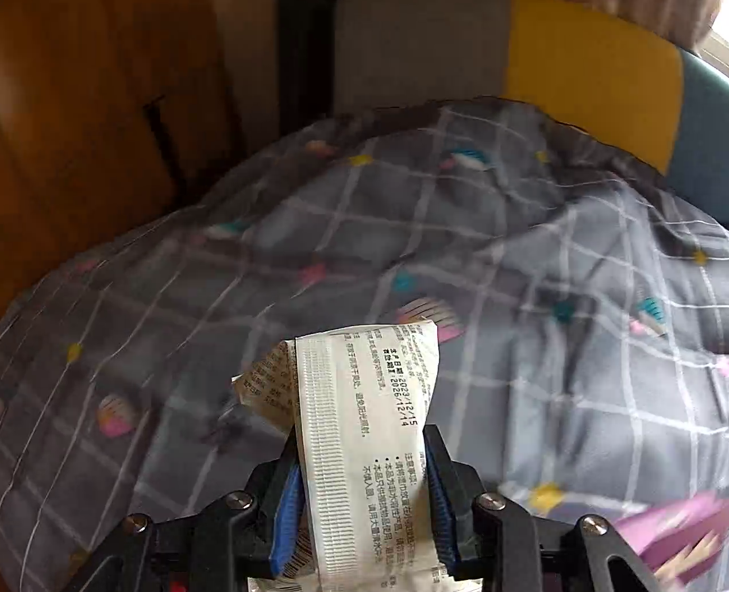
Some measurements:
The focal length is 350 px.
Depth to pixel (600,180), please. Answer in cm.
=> 49.4 centimeters
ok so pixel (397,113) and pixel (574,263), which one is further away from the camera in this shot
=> pixel (397,113)
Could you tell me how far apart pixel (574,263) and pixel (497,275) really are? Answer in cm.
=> 11.9 centimeters
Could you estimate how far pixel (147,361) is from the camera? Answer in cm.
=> 35.1 centimeters
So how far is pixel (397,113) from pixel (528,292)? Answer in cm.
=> 48.1 centimeters
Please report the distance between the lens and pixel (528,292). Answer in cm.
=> 37.0 centimeters
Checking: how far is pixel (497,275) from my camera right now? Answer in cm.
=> 36.4 centimeters
